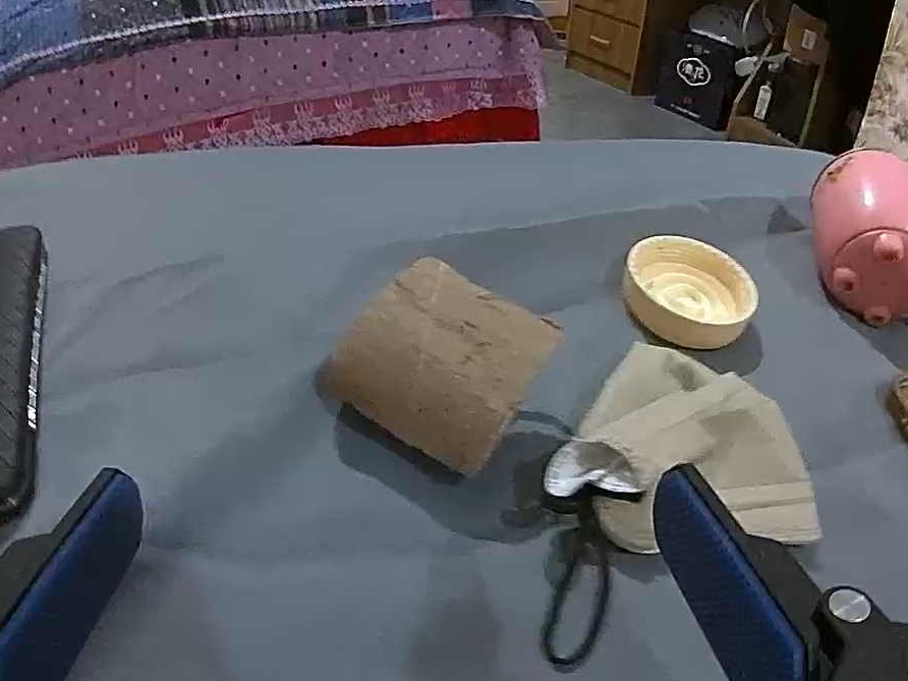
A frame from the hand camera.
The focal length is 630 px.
If a robot misplaced the cardboard tube onto the used beige face mask's location, which direction in the image fixes it, right or left? Answer: left
If the gripper were directly over the used beige face mask but should be over the pink pig mug, which way should it shift to correct the error, right or left? Answer: right
If someone named the wrong side of the pink pig mug for the cardboard tube from the camera's view, which side would a correction say: right or left? Answer: left
If you crop this photo from the bottom edge upward, is the used beige face mask the last of the two to be cut away, compared with the pink pig mug? Answer: no
